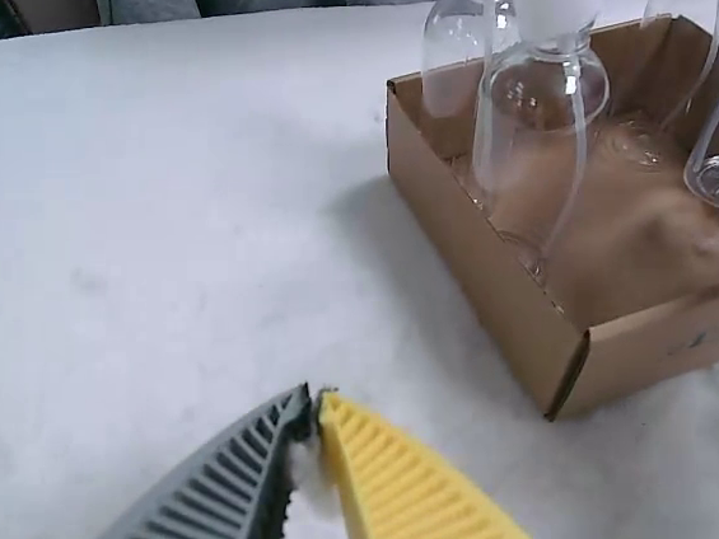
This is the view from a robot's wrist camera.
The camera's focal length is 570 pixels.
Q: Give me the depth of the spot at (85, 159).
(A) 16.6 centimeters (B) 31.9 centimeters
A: B
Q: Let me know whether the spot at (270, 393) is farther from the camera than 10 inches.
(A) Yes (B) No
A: B
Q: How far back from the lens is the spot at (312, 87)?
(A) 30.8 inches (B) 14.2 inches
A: B
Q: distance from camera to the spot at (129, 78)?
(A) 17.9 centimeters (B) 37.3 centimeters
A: B
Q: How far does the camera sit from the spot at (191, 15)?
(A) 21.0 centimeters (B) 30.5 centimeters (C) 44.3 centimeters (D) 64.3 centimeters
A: C
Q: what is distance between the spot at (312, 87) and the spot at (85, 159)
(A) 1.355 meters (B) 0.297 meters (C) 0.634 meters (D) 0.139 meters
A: D
